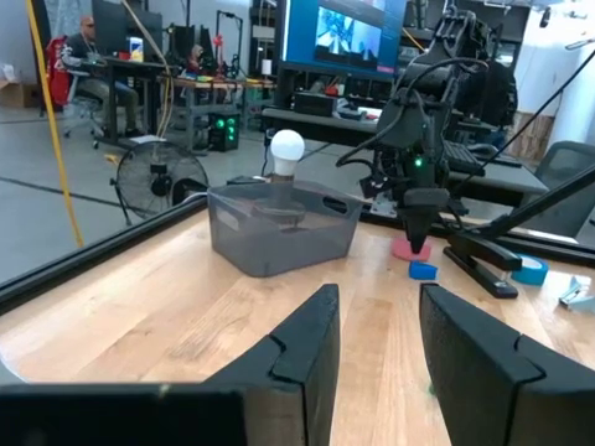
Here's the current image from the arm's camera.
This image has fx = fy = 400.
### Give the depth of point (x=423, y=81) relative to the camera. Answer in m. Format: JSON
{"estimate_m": 0.56}

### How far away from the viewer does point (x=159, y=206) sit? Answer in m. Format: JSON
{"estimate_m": 2.63}

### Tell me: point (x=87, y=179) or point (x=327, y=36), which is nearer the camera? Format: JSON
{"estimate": "point (x=327, y=36)"}

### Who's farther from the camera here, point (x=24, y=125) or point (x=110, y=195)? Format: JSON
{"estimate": "point (x=24, y=125)"}

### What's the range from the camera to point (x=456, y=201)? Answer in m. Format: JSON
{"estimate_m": 1.00}

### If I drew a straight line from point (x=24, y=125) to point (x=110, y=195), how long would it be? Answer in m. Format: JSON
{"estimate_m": 2.73}

